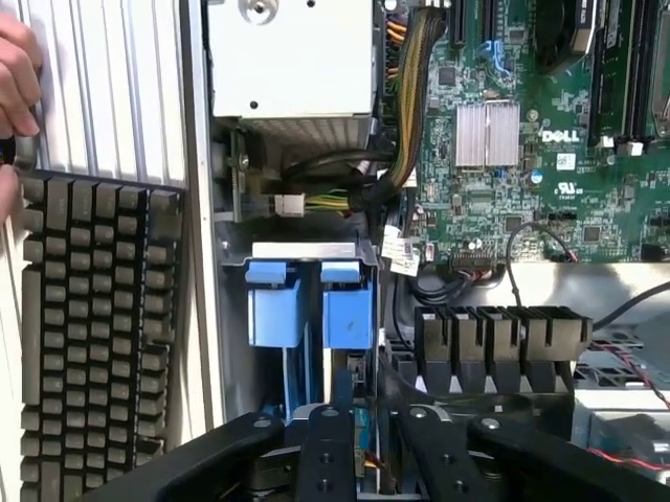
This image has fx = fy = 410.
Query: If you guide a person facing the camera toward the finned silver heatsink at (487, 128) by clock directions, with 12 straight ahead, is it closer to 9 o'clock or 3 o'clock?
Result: 9 o'clock
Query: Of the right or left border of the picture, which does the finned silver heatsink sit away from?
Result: left
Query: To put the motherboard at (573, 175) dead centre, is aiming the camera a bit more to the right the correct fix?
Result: yes
